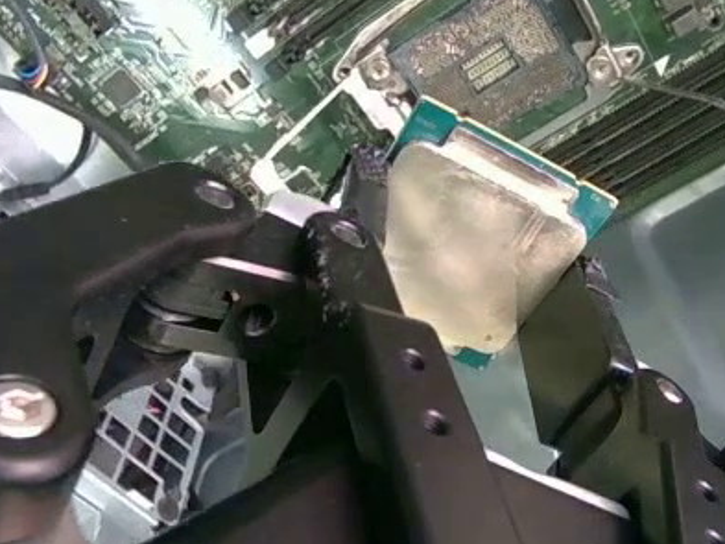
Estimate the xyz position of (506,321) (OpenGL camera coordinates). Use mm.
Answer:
(31, -11, -156)

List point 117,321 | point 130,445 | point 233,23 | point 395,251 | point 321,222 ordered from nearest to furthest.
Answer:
point 117,321 → point 321,222 → point 395,251 → point 233,23 → point 130,445

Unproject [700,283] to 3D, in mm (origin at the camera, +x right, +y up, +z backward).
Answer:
(125, -4, -262)

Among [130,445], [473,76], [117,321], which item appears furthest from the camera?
[130,445]

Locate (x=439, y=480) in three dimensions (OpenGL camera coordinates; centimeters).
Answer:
(0.7, -2.0, -7.0)

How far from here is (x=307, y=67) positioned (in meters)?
0.281

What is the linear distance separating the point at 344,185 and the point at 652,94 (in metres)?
0.187

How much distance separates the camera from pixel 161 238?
91 millimetres

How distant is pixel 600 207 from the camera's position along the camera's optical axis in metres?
0.142

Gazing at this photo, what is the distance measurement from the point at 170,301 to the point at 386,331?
0.103ft

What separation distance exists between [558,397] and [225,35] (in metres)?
0.201

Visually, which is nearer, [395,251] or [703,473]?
[703,473]

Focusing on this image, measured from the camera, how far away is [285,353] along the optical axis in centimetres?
11.0

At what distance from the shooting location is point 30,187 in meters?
0.319

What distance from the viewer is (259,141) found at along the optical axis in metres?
0.299

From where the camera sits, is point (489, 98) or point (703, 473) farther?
point (489, 98)

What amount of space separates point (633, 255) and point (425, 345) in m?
0.229

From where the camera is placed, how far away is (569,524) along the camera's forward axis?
83 millimetres

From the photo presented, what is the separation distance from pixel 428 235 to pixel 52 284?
0.268ft

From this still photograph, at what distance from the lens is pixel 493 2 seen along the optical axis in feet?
0.860

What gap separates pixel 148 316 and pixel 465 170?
0.065 metres

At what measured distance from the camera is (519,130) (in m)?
0.289

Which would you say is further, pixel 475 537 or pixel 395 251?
pixel 395 251
